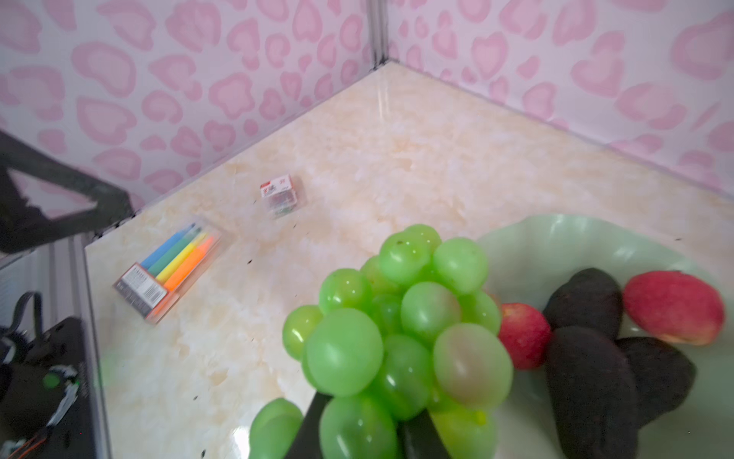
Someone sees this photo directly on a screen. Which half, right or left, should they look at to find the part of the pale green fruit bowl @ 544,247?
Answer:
right
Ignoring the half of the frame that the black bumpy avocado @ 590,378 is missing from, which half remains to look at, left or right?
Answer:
right
